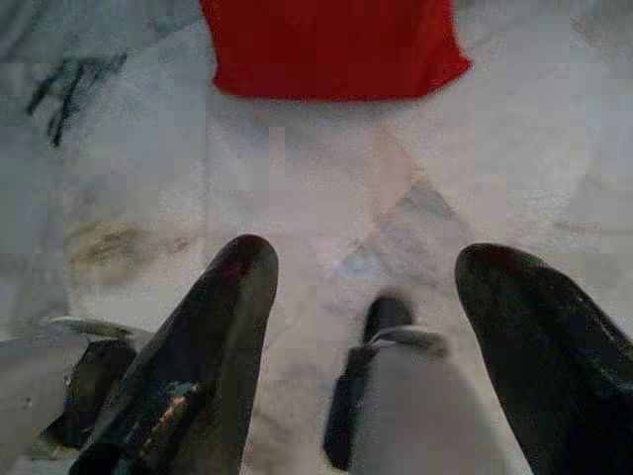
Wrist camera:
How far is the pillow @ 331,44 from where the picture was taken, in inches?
Approx. 19.5 in

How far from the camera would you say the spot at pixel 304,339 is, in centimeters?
Approx. 61.4 cm

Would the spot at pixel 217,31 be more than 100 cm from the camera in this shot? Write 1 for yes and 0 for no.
0

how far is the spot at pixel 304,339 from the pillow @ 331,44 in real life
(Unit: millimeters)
Approx. 425 mm

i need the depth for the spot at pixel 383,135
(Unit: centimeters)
Approx. 60.9 cm

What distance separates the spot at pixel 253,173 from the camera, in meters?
Approx. 0.636 m

